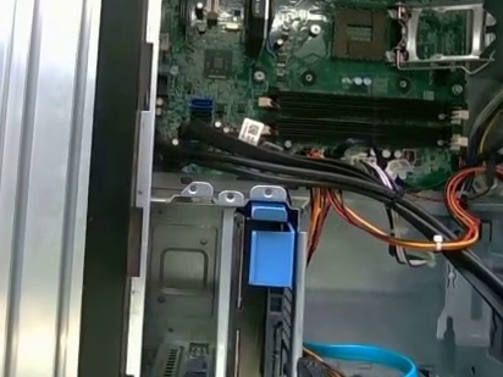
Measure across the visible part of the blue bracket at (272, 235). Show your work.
Physical span ≈ 3.9 cm
Edge pixels: (271, 286), (274, 204)
Span in the image = √((274 − 271)² + (286 − 204)²) = 82 px
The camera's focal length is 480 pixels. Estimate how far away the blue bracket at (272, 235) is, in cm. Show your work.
Distance from the camera = focal length × physical span ÷ span in the image = 480 × 3.9 ÷ 82 = 22.8 cm
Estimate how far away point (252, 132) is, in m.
0.304
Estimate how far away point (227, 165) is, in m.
0.307
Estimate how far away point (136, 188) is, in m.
0.220
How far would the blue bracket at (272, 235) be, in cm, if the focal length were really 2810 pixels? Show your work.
Distance from the camera = focal length × physical span ÷ span in the image = 2810 × 3.9 ÷ 82 = 133.6 cm
